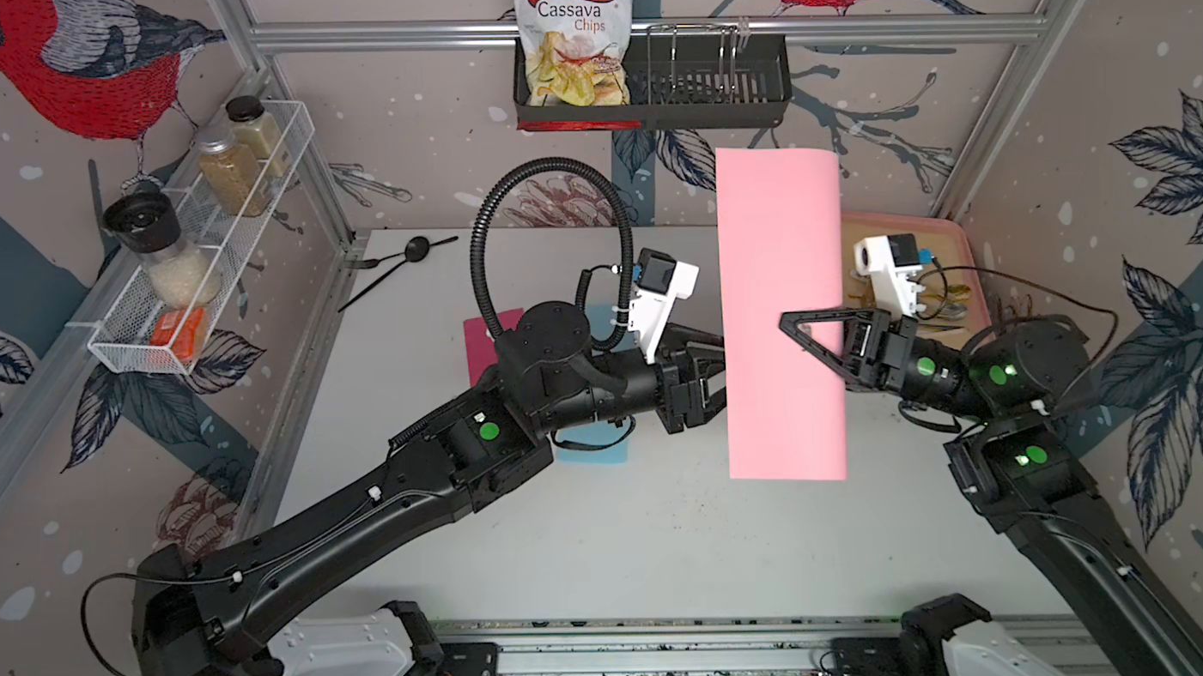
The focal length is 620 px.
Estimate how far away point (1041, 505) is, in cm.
48.3
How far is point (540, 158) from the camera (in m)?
0.441
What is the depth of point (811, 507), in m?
0.871
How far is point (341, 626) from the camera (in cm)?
56.4
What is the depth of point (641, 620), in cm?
80.5
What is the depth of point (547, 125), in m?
0.917
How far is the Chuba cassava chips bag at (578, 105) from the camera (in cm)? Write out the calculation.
Actual size ~ 15.0 cm
Opposite edges: (526, 105), (630, 105)
Apparent size = 630 - 526 = 104 px
Distance from the camera = focal length * actual size / apparent size = 620 * 15.0 / 104 = 89.4 cm
